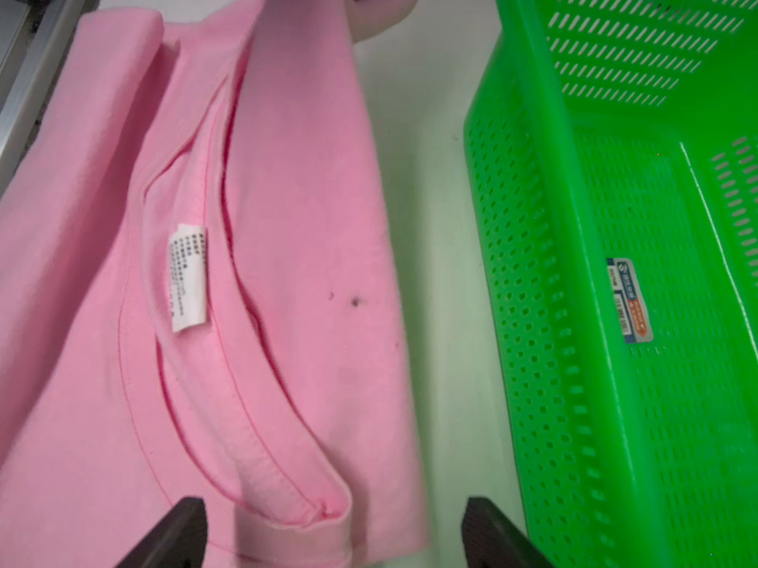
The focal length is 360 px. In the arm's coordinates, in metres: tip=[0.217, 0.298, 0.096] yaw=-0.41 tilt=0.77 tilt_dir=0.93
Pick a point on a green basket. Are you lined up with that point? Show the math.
Green basket: at (650, 119)
Going straight down, the gripper lands at: (319, 505)
Offset right in the image ≈ 0.262 m
Offset up in the image ≈ 0.232 m
Image right, in the arm's axes = (cos(yaw), sin(yaw)) = (cos(-0.41), sin(-0.41)) = (0.917, -0.399)
Image up, in the arm's axes = (-sin(yaw), cos(yaw)) = (0.399, 0.917)
Move = offset right × image right + offset up × image up = 0.262 × (0.917, -0.399) + 0.232 × (0.399, 0.917) = (0.333, 0.108) m
Target = tip + move = (0.217, 0.298) + (0.333, 0.108) = (0.550, 0.406) m
Length of the move = √(0.333² + 0.108²) = 0.350 m
Lined up (within 0.02 m)? 0.350 ≥ 0.02, so no
